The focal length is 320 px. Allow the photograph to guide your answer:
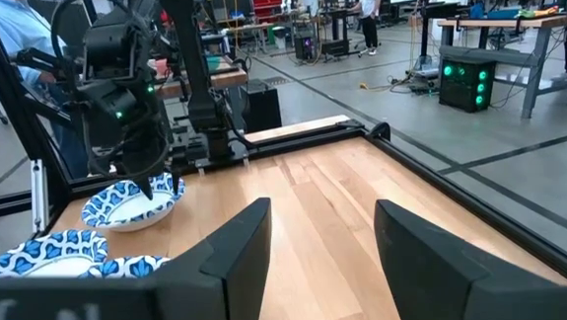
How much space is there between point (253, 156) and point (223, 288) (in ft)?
2.459

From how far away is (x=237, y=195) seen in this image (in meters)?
0.662

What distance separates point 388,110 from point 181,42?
336.5cm

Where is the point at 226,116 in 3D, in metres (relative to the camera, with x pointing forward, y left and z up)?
(0.756, 0.134, 0.104)

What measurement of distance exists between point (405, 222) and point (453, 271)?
0.079 feet

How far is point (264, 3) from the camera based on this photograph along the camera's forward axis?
5.593 meters

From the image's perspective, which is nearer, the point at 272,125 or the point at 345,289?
the point at 345,289

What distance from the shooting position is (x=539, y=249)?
41.1cm

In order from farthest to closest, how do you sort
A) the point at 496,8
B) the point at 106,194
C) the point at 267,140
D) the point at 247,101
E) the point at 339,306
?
the point at 496,8 > the point at 247,101 > the point at 267,140 > the point at 106,194 > the point at 339,306

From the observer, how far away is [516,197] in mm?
1946

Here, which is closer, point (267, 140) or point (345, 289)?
point (345, 289)

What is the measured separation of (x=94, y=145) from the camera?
413 millimetres

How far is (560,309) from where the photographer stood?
0.135ft

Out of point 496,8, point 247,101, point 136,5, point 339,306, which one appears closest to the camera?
point 339,306

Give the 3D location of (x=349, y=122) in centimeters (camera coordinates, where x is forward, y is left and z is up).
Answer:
(91.2, -19.0, 10.6)

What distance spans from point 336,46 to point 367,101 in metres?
2.541

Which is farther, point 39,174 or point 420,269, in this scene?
point 39,174

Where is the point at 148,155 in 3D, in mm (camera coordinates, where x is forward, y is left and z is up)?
(463, 195, 7)

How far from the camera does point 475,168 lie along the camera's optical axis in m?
2.318

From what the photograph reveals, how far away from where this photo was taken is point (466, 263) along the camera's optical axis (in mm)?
64

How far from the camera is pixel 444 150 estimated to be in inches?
103.08

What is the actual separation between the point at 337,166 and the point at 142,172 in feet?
1.370

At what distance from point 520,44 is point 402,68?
1.922 meters
